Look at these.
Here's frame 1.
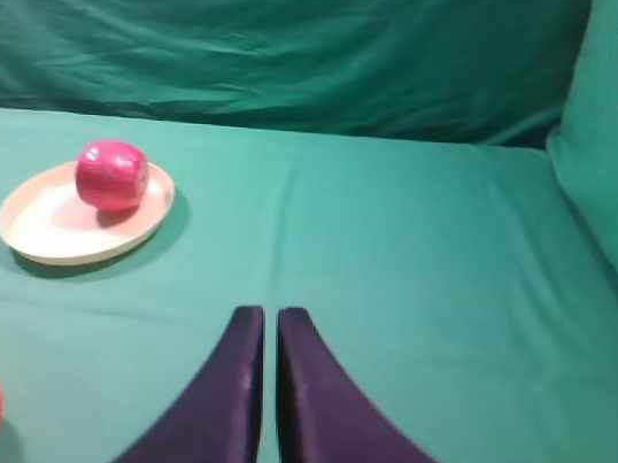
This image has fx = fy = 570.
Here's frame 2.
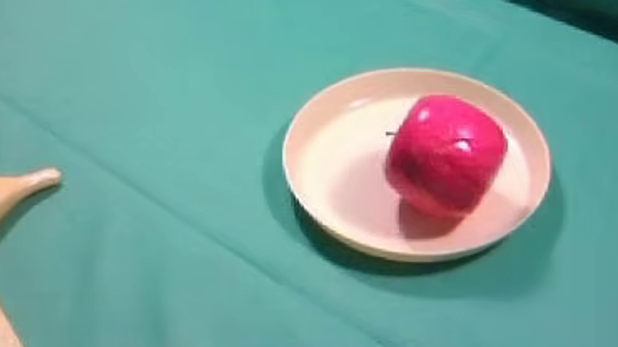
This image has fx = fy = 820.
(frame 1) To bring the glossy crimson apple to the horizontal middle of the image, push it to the right.
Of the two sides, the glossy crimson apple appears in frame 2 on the right.
